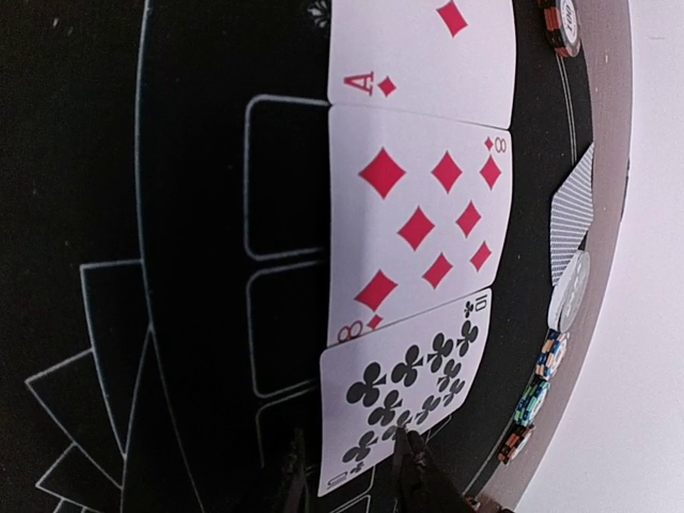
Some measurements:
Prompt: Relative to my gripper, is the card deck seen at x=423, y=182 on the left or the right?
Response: right

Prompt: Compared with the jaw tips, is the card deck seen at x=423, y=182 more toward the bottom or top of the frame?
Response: top

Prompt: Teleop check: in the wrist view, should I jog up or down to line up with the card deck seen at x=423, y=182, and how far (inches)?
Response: up 2.6

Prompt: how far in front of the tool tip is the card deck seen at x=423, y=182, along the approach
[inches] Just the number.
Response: 1.3

